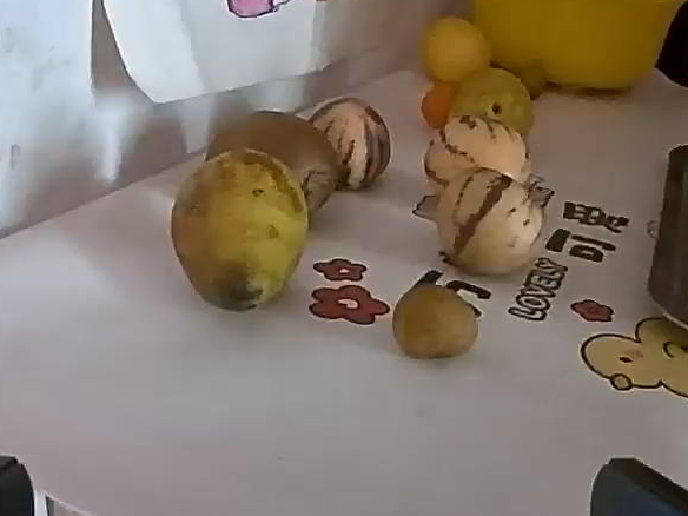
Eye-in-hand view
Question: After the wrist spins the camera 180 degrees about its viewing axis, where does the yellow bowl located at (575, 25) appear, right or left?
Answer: Left.

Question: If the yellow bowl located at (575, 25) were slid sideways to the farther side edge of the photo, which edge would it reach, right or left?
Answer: Left.

